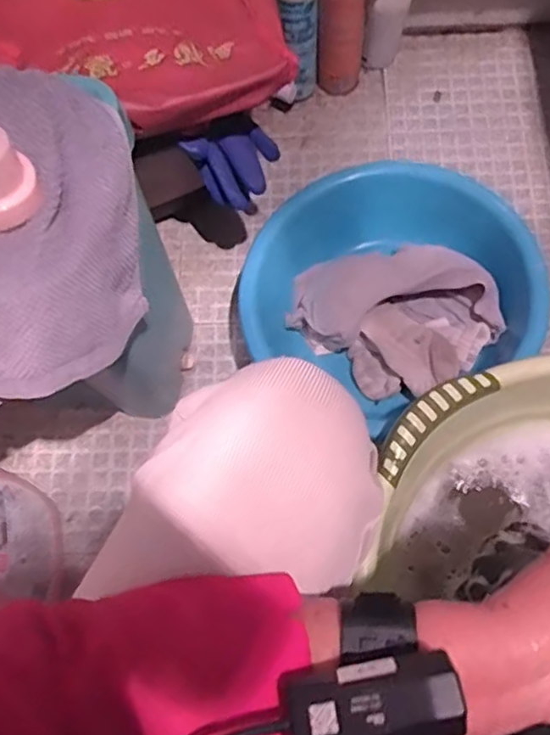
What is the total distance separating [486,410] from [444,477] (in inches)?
4.15

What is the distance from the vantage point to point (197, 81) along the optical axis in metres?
0.650

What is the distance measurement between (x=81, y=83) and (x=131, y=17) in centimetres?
25.0

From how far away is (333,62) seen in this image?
0.918 m

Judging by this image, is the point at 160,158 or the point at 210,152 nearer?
the point at 210,152

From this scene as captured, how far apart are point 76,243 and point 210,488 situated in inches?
8.39

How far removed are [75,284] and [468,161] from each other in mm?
666

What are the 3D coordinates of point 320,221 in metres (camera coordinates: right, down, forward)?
(0.058, -0.182, 0.795)

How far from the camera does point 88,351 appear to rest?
488 mm

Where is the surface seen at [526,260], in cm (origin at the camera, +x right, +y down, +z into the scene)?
(28.3, -12.0, 70.4)

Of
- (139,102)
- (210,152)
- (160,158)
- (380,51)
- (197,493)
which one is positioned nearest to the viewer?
(197,493)

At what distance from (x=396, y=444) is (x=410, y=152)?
0.519 metres

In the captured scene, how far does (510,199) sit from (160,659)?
31.97 inches

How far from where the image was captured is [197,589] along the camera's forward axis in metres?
0.313

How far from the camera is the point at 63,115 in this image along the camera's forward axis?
473 millimetres

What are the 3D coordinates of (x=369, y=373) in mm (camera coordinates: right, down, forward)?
(116, 7, 767)

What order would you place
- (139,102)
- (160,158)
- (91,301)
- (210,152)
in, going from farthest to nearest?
(160,158) → (210,152) → (139,102) → (91,301)

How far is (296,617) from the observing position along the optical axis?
0.974 ft

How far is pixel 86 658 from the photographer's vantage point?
26.9 centimetres

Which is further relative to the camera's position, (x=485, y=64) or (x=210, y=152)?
(x=485, y=64)

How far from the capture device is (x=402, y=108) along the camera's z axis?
94.4 centimetres

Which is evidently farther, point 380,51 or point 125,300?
point 380,51

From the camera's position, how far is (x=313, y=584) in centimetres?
34.8
